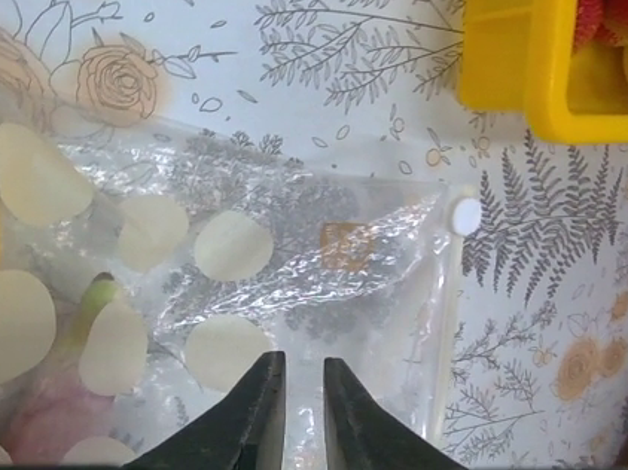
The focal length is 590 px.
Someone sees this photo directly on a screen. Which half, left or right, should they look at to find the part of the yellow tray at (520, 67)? right
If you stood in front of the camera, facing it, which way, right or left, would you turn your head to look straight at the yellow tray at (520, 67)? left
